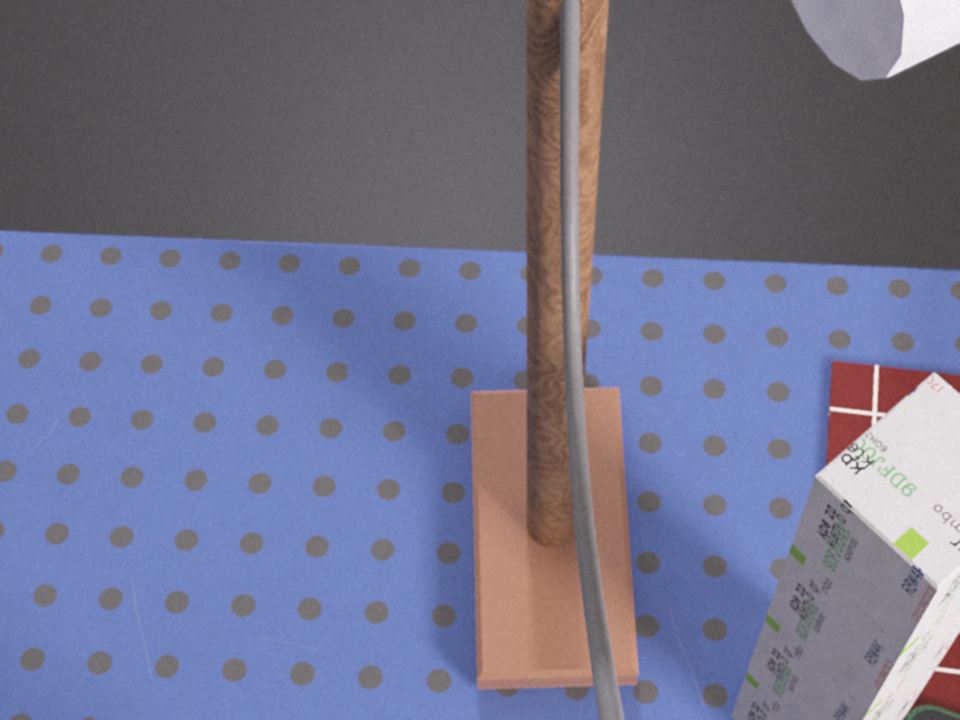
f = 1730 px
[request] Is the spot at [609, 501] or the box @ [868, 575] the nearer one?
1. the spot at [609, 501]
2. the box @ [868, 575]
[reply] 2. the box @ [868, 575]
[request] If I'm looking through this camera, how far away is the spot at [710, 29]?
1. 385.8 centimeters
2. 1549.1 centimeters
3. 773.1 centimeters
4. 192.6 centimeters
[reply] 4. 192.6 centimeters
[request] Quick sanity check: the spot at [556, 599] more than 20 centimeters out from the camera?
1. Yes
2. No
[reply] 1. Yes
